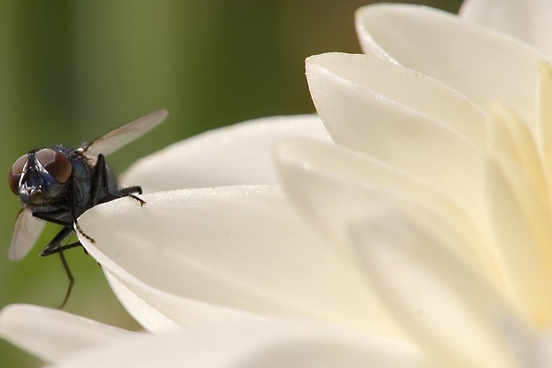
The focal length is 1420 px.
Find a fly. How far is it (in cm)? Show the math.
Location: (68, 188)
Endpoints: (9, 256), (159, 110)
Apparent size = sqrt((159 - 9)**2 + (256 - 110)**2) = 209 px
Actual size ~ 1.2 cm
Depth = focal length * actual size / apparent size = 1420 * 1.2 / 209 = 8.2 cm
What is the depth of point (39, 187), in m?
0.080
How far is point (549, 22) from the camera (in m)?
0.070
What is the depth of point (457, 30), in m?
0.065
